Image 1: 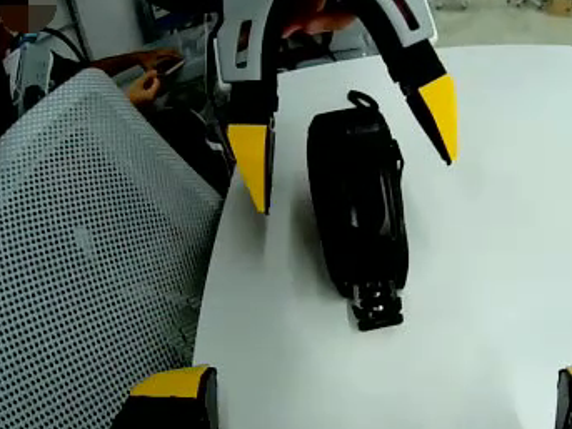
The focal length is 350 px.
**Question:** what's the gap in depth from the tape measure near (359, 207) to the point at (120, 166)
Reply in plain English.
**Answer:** The front-to-back separation from the tape measure near (359, 207) back to the point at (120, 166) is 3.0 inches.

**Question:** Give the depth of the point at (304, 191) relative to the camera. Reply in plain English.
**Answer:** The camera sees the point at (304, 191) at a depth of 10.8 inches.

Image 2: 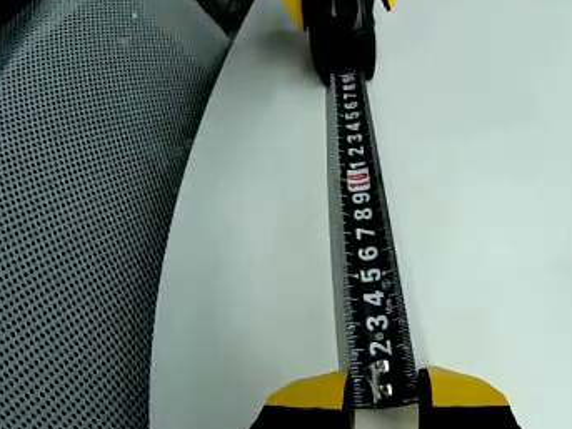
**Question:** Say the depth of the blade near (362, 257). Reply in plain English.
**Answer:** The distance from the camera to the blade near (362, 257) is 5.7 inches.

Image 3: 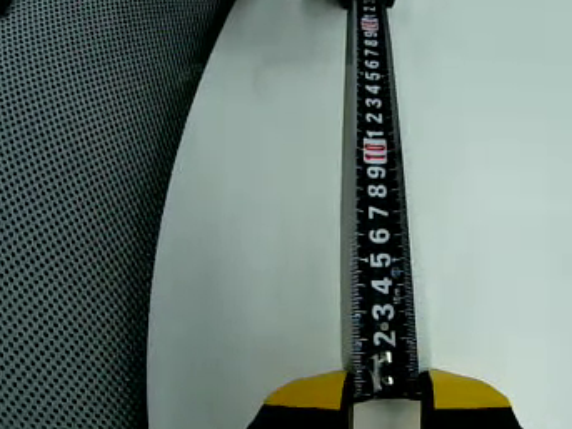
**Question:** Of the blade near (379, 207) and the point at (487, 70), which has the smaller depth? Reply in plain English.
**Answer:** Checking the blade near (379, 207) against the point at (487, 70), the one with less depth is the blade near (379, 207).

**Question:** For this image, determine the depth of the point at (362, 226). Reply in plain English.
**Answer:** Along the camera's viewing axis, the point at (362, 226) is 5.2 inches out.

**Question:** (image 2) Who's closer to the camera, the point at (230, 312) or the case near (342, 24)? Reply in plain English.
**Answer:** The point at (230, 312) and the case near (342, 24) differ in depth, and the closer of them is the point at (230, 312).

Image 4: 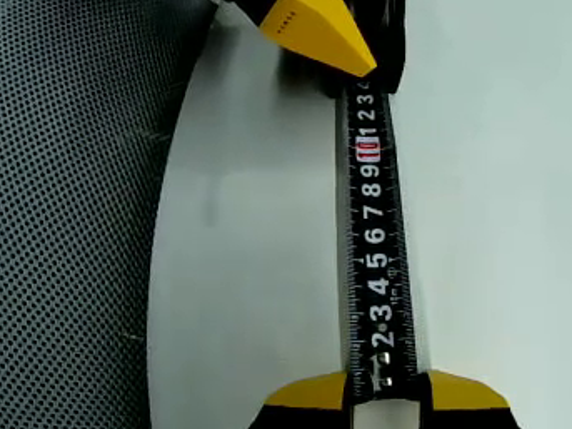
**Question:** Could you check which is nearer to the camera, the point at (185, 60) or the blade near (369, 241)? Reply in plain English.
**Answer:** Of the two, the point at (185, 60) and the blade near (369, 241), the one nearest the camera is the blade near (369, 241).

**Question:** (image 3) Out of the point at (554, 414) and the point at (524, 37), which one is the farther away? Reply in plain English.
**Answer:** Checking the point at (554, 414) against the point at (524, 37), the farther from the camera turns out to be the point at (524, 37).

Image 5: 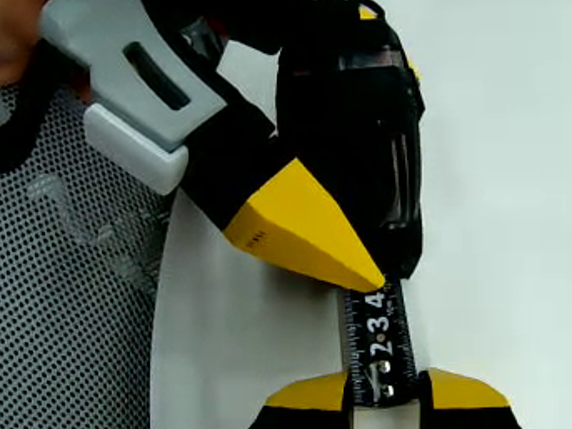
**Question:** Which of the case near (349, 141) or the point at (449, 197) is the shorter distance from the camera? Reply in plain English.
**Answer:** Comparing the case near (349, 141) and the point at (449, 197), the smaller distance from the camera belongs to the case near (349, 141).

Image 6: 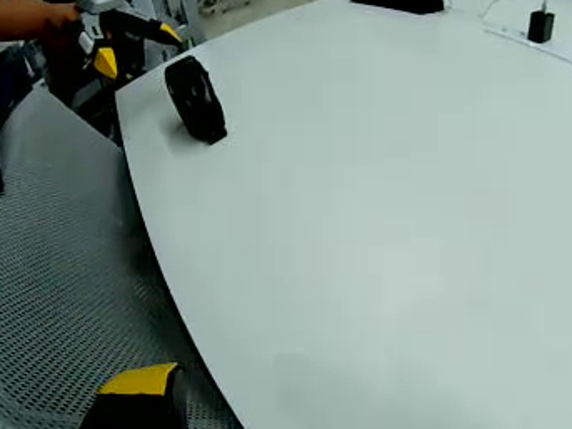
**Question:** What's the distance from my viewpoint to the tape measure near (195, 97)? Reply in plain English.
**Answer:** From the look of it, the tape measure near (195, 97) is 14.8 inches from the camera.

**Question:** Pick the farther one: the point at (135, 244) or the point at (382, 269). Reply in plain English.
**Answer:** Between the point at (135, 244) and the point at (382, 269), the object deeper in the scene is the point at (135, 244).

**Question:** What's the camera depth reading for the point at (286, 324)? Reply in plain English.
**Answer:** The depth of the point at (286, 324) is 8.7 inches.

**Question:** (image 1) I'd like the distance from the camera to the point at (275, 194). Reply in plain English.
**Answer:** The point at (275, 194) lies at roughly 11.0 inches from the camera.

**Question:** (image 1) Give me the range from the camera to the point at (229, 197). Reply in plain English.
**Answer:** Measured from the camera, the point at (229, 197) is 11.6 inches away.

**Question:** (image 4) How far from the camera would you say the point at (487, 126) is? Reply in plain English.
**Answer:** From where the picture was taken, the point at (487, 126) is about 5.7 inches away.

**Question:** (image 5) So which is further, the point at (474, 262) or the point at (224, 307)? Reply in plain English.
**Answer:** Between the point at (474, 262) and the point at (224, 307), the more distant from the lens is the point at (224, 307).

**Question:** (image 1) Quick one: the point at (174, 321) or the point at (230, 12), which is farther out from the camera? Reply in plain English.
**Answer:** In terms of distance to the camera, between the point at (230, 12) and the point at (174, 321) the larger belongs to the point at (174, 321).

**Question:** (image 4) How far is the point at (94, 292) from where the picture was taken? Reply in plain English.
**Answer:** The estimated depth of the point at (94, 292) from the camera is 6.5 inches.

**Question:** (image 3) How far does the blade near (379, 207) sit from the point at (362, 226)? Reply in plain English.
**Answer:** The real-world distance between the point at (362, 226) and the blade near (379, 207) is approximately 0.5 inches.

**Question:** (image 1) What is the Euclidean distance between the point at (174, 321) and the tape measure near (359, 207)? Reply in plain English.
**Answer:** A straight line from the point at (174, 321) to the tape measure near (359, 207) would be 6.0 inches long.

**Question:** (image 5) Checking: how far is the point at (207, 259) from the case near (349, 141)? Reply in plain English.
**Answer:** The distance separating the point at (207, 259) and the case near (349, 141) is roughly 4.3 inches.

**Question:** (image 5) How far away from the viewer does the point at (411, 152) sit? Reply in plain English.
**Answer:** The camera is separated from the point at (411, 152) by 3.6 inches.

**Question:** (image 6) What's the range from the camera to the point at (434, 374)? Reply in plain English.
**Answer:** Measured from the camera, the point at (434, 374) is 6.8 inches away.

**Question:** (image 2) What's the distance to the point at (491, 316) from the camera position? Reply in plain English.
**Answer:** From the look of it, the point at (491, 316) is 4.7 inches from the camera.

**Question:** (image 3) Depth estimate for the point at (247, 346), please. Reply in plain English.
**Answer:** The estimated depth of the point at (247, 346) from the camera is 5.5 inches.

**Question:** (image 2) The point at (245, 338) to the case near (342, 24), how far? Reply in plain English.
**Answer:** As the crow flies, the point at (245, 338) to the case near (342, 24) is 7.4 inches.

